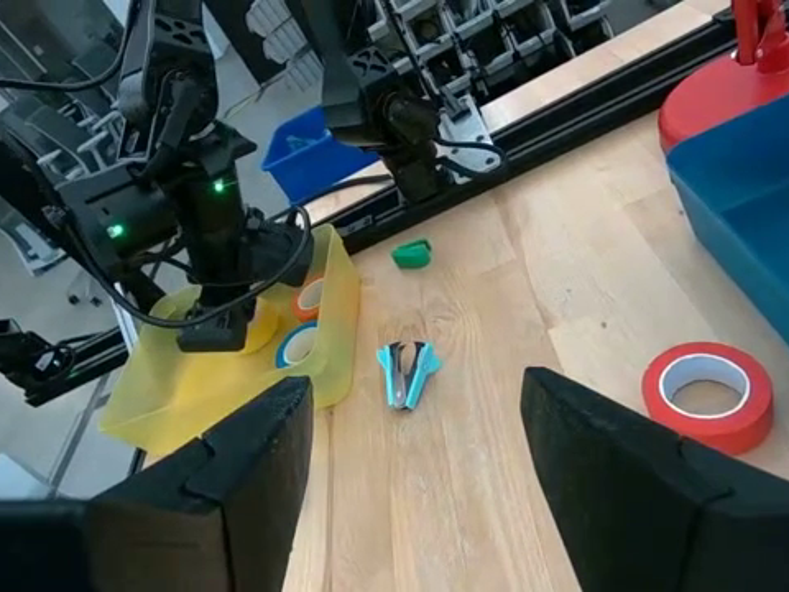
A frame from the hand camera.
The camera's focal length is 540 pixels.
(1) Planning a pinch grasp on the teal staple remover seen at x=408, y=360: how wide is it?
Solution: 4.3 centimetres
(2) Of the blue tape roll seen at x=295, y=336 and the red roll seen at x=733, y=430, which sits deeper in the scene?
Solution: The blue tape roll
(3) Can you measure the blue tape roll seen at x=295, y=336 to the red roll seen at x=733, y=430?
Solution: 35.0 centimetres
